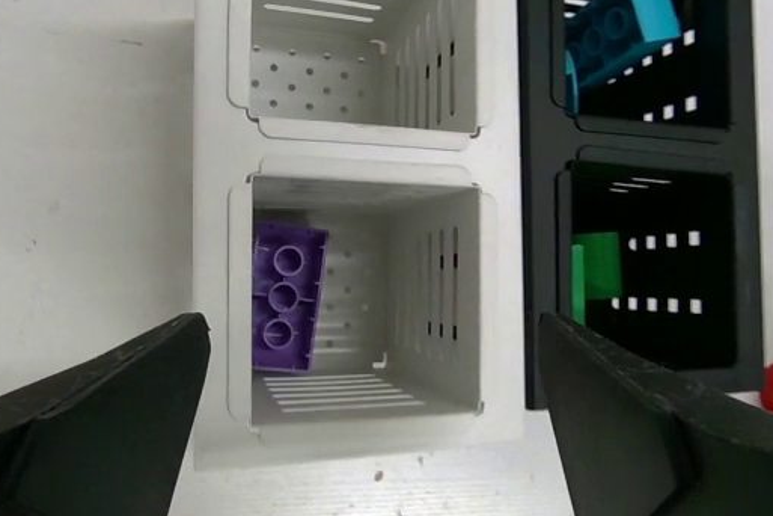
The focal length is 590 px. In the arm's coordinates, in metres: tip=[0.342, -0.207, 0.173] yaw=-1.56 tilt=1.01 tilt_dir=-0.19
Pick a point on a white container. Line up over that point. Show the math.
White container: pixel (338, 0)
Spot straight below the gripper: (300, 321)
Offset right in the image ≈ 0.013 m
Offset up in the image ≈ 0.139 m
Image right, in the arm's axes = (cos(yaw), sin(yaw)) = (cos(-1.56), sin(-1.56)) = (0.011, -1.000)
Image up, in the arm's axes = (-sin(yaw), cos(yaw)) = (1.000, 0.011)
Move = offset right × image right + offset up × image up = 0.013 × (0.011, -1.000) + 0.139 × (1.000, 0.011) = (0.139, -0.011) m
Goal = tip + move = (0.342, -0.207) + (0.139, -0.011) = (0.481, -0.218) m
Distance to move = √(0.139² + (-0.011)²) = 0.139 m
Lined up before moving (within 0.02 m)? 0.139 ≥ 0.02, so no
